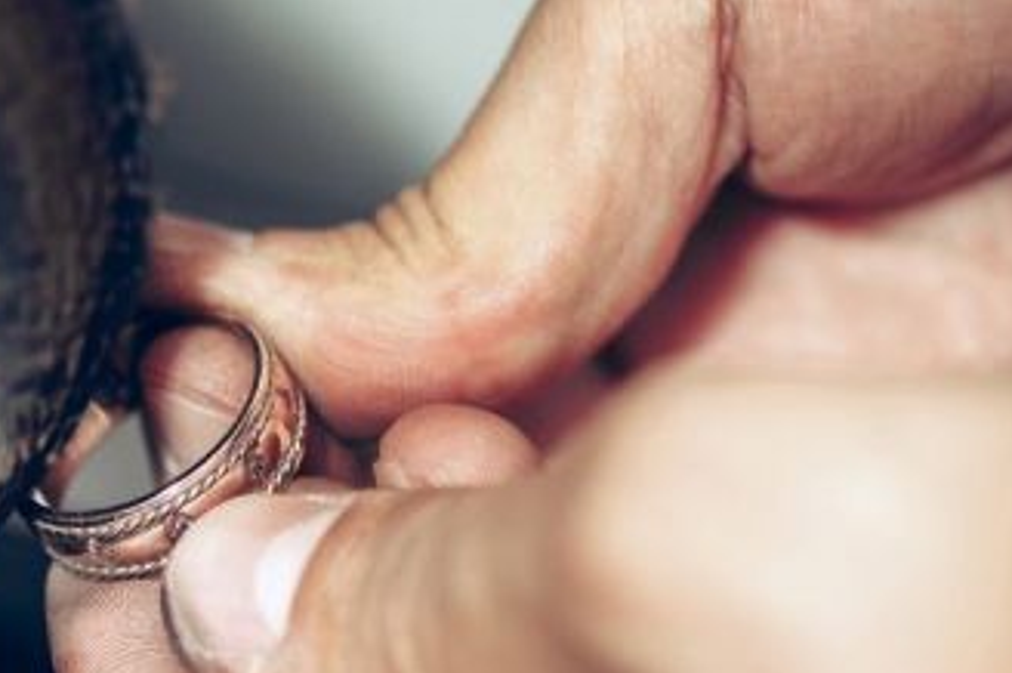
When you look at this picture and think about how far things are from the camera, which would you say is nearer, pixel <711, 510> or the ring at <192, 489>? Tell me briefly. The nearer to the camera, of pixel <711, 510> and the ring at <192, 489>, is pixel <711, 510>.
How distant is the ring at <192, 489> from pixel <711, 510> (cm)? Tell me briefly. The distance from pixel <711, 510> to the ring at <192, 489> is 5.0 centimetres.
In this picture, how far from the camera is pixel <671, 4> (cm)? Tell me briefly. Relative to the camera, pixel <671, 4> sits at a depth of 17.3 centimetres.
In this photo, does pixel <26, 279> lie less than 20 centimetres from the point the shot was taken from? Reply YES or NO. YES
